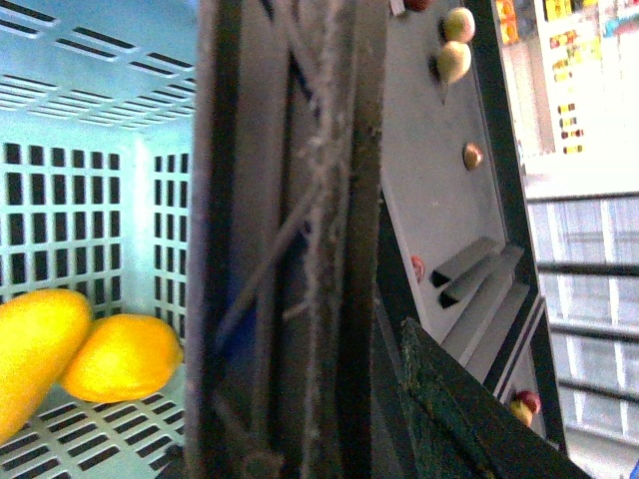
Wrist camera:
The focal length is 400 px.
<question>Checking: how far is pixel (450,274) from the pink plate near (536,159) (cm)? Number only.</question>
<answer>not in view</answer>
<question>Is there a lemon in view? Yes or no?</question>
<answer>yes</answer>
<question>Is a mango in the frame? Yes or no?</question>
<answer>yes</answer>
